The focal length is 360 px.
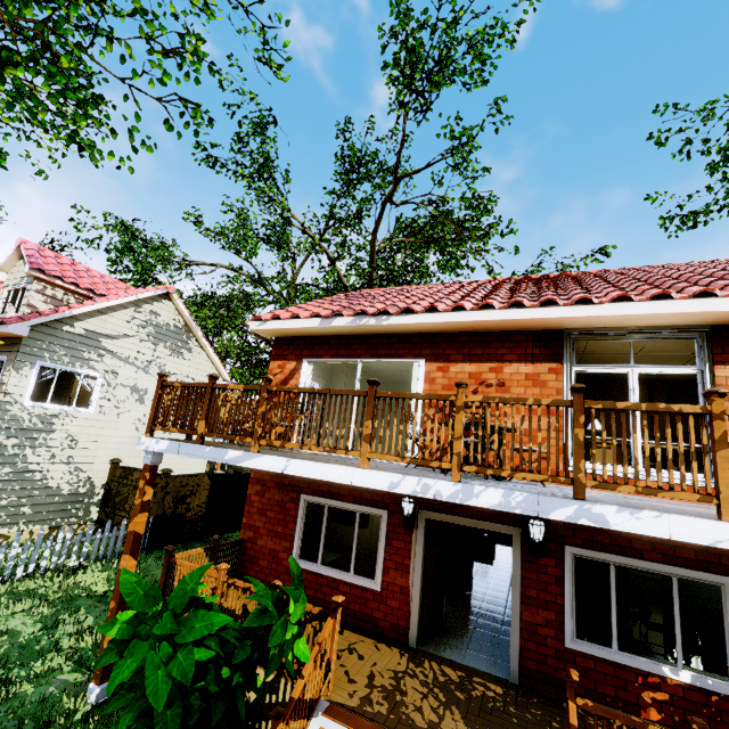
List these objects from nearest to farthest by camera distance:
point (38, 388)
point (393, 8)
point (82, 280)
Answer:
point (393, 8) → point (82, 280) → point (38, 388)

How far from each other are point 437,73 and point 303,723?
50.0 feet

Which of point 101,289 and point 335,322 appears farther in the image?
point 101,289

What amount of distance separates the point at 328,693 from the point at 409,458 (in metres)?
3.49

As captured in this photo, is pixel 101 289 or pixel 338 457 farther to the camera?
pixel 101 289

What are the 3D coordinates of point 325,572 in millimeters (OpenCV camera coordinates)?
(-782, 4135, 7250)

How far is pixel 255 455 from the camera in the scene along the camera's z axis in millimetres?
4996

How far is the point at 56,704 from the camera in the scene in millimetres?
5156

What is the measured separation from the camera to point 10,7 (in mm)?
5227

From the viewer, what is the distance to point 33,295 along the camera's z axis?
1166cm

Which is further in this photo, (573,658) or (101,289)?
(101,289)

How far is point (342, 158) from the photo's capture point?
1032 inches

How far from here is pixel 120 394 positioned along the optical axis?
44.9 feet

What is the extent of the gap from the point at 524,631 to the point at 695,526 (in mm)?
3952

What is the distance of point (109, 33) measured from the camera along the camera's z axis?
6059mm

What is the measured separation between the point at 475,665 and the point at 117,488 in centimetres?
1266

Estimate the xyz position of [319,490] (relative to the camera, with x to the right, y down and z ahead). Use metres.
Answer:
(-0.96, 2.68, 7.77)

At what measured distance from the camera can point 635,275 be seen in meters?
8.45

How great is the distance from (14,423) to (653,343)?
16.7 m

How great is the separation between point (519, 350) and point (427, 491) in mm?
3949

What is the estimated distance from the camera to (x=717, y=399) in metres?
3.18

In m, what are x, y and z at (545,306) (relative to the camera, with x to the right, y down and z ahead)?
(3.06, -0.98, 6.18)

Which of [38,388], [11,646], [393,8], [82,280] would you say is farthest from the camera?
[38,388]
